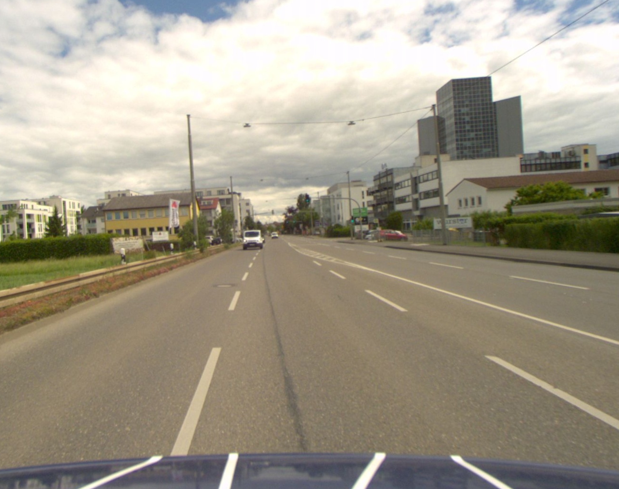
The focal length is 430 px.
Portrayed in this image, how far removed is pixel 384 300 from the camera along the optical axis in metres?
10.7

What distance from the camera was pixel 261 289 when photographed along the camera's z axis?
1303cm

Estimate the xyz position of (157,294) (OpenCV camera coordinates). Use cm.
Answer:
(-456, 146, 1208)

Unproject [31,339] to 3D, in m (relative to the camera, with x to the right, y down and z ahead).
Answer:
(-4.72, 1.60, 6.62)

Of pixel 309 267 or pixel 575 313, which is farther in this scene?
pixel 309 267

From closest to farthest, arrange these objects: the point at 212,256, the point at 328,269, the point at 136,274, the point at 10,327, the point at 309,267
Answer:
the point at 10,327 → the point at 136,274 → the point at 328,269 → the point at 309,267 → the point at 212,256

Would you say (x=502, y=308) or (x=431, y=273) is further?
(x=431, y=273)

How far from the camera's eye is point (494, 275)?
15772mm

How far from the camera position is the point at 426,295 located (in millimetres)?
11166

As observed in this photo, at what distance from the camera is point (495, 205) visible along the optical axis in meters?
61.1

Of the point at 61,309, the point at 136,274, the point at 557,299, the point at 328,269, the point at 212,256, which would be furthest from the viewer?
the point at 212,256

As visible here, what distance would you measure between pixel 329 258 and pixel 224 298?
15522 mm

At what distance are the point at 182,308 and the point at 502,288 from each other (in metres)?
8.43

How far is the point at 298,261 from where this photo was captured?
24047mm

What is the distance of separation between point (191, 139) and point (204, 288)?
20.4m

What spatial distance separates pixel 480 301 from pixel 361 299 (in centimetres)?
251

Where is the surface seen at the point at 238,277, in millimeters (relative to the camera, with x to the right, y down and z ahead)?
(-2941, 1274, 16766)

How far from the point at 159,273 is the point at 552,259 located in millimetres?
15717

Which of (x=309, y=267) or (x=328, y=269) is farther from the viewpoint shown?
(x=309, y=267)

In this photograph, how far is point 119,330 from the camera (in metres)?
7.38

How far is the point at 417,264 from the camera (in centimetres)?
2065

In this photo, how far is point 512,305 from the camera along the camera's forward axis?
9921 mm

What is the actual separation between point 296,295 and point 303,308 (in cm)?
195
